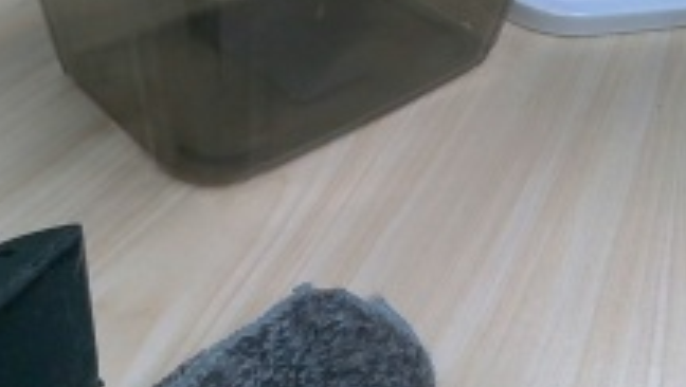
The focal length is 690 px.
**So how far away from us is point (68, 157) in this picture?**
28.1 centimeters, roughly.

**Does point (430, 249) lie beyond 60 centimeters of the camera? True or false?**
False.

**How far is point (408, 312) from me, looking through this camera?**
Estimated at 23.8 centimeters.

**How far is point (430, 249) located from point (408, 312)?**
Just about 3.2 centimeters.

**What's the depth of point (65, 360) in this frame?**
It's 8.1 centimeters away.

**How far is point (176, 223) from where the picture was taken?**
That's 26.0 centimeters.

